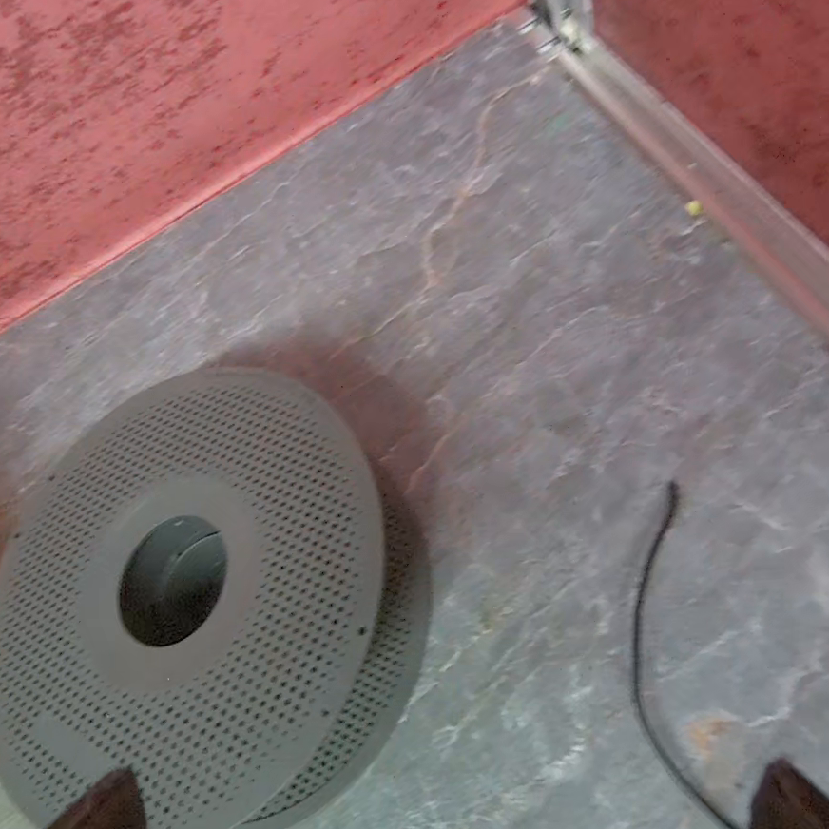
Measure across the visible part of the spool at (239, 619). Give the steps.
True span ~ 20.7 cm
Edge pixels: (1, 557), (419, 667)
Span in pixels = sqrt((419 - 1)**2 + (667 - 557)**2) = 432 px
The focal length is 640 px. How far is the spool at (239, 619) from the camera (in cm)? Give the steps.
Depth = focal length * true span / span in pixels = 640 * 20.7 / 432 = 30.7 cm
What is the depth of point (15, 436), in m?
0.440
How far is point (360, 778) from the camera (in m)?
0.289
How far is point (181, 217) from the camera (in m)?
0.512
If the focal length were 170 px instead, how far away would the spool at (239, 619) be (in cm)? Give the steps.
Depth = focal length * true span / span in pixels = 170 * 20.7 / 432 = 8.1 cm
